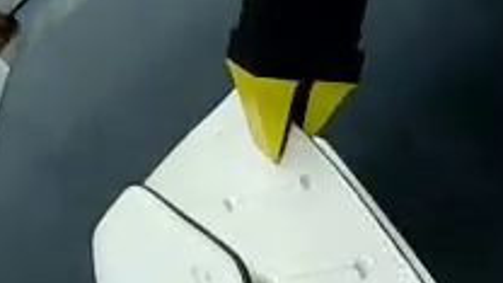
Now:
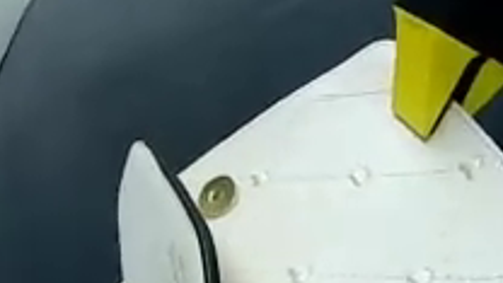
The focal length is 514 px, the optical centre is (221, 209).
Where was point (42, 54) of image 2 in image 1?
[23, 128]
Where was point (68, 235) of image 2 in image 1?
out of view
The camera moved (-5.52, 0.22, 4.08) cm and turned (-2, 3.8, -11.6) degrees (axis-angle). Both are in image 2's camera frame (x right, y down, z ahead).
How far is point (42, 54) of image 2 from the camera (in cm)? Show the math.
In image 1: (23, 128)
Lens distortion: too large to triangulate
Estimated depth ~ 54.1 cm
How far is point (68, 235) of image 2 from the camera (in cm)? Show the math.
In image 1: out of view, so can't triangulate
Estimated depth ~ 32.0 cm
